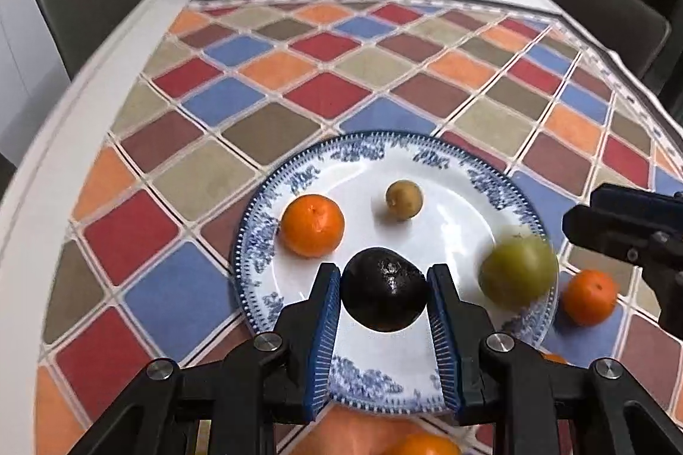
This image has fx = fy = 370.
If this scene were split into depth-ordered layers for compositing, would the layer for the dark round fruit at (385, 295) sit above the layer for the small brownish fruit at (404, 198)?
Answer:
yes
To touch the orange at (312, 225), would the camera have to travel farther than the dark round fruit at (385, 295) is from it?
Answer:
yes
